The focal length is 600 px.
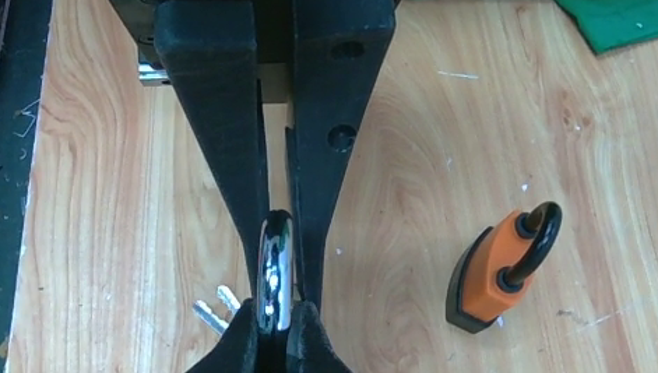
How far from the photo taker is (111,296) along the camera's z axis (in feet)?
0.816

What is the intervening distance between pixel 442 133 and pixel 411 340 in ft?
0.359

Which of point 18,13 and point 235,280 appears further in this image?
point 18,13

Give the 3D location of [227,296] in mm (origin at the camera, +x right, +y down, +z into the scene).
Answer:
(-44, 48, 256)

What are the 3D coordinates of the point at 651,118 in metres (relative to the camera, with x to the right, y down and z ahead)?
(0.177, -0.037, 0.339)

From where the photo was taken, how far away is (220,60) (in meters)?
0.133

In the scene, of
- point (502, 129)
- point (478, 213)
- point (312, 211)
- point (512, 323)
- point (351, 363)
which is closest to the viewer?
point (312, 211)

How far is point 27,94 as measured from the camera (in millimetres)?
295

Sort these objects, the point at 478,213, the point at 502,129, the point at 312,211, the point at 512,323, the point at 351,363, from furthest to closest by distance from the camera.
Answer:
the point at 502,129, the point at 478,213, the point at 512,323, the point at 351,363, the point at 312,211

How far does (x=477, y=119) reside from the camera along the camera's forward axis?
1.050 feet

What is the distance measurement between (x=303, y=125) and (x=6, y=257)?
179 mm

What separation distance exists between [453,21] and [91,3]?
195 mm

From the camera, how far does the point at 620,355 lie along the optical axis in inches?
10.78

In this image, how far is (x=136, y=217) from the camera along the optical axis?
266 millimetres

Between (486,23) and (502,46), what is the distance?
0.68 inches

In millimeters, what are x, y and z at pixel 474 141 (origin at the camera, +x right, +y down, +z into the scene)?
(74, -22, 313)

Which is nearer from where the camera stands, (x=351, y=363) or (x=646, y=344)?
(x=351, y=363)

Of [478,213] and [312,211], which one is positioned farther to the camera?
[478,213]

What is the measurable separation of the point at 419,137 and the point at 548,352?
0.120m

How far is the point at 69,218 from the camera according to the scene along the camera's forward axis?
26.1 centimetres

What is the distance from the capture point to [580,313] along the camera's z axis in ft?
0.918

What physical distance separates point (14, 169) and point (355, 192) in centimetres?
16.2

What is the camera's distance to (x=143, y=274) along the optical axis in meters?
0.255
